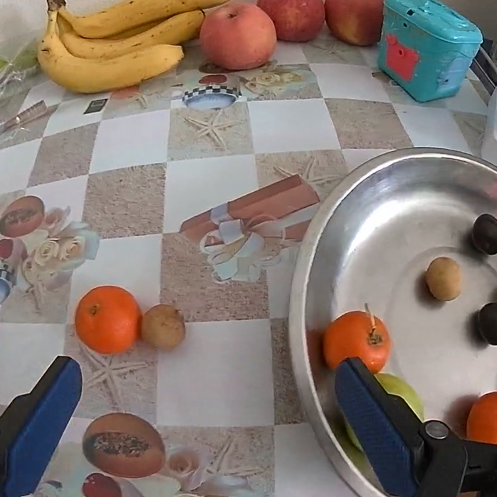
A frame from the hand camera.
Not the length, the width: how wide is the small tan fruit near column 163, row 330? (in centimeters) Round it. Just the number.
2
Which one is more in the foreground, the metal bowl near column 409, row 206 or the small brown fruit near column 443, row 273?
small brown fruit
